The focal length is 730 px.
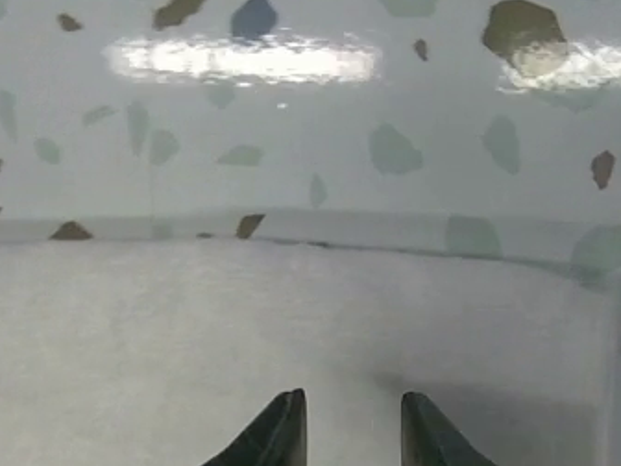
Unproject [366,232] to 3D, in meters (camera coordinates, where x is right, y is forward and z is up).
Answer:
(0.015, 0.195, 0.000)

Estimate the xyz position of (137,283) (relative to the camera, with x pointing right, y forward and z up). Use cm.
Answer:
(-4.7, 20.3, -1.4)

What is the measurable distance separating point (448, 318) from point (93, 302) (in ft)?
0.324

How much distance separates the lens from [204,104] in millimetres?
209

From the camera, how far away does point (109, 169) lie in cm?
22.3

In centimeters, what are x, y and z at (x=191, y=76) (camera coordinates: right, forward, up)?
(-3.2, 20.9, 4.2)

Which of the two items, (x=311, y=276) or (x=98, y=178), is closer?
(x=311, y=276)

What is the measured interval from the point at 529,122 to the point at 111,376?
0.133 meters

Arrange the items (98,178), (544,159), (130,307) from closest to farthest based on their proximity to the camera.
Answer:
1. (544,159)
2. (130,307)
3. (98,178)

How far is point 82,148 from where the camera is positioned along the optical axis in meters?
0.225

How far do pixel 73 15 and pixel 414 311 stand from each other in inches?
5.10

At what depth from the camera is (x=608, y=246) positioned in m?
0.173

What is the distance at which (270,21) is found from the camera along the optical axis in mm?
198

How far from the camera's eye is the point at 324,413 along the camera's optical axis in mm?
193

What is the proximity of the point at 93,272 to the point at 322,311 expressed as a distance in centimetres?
6.6

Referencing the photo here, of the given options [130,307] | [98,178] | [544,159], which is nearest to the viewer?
[544,159]

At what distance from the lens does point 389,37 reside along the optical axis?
18.7cm

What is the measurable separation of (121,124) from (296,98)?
0.055 metres

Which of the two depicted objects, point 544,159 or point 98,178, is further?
point 98,178

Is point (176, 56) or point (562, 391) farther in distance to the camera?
point (176, 56)

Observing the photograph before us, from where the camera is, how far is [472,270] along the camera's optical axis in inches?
7.28

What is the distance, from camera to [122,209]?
22.3cm

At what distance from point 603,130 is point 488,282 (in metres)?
0.045
